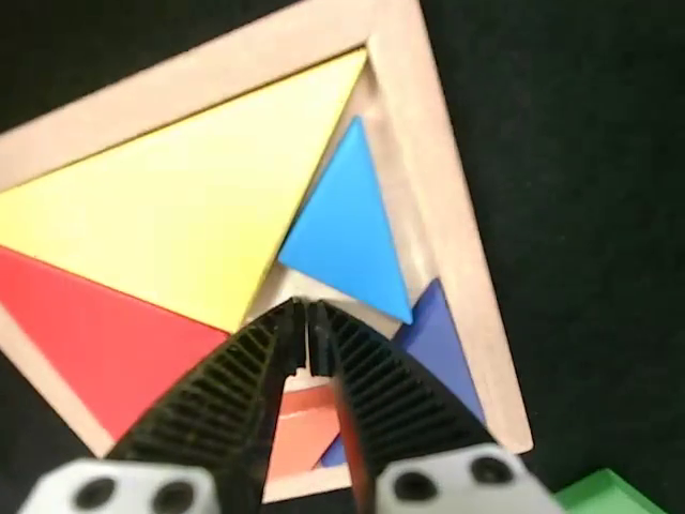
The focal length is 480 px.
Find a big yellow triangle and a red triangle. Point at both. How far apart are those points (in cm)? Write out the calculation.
Big yellow triangle: pixel (174, 218), depth: about 11.3 cm
Red triangle: pixel (120, 348), depth: about 13.0 cm
Gap across the image: about 3.9 cm
Depth gap = 13.0 - 11.3 = 1.7 cm
Distance = sqrt(gap across the image^2 + depth gap^2) = sqrt(3.9^2 + 1.7^2) = 4.3 cm
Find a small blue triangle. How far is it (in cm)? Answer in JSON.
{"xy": [338, 243], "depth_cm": 11.4}
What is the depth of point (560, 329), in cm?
12.8
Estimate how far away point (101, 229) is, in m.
0.115
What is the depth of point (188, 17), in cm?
9.8
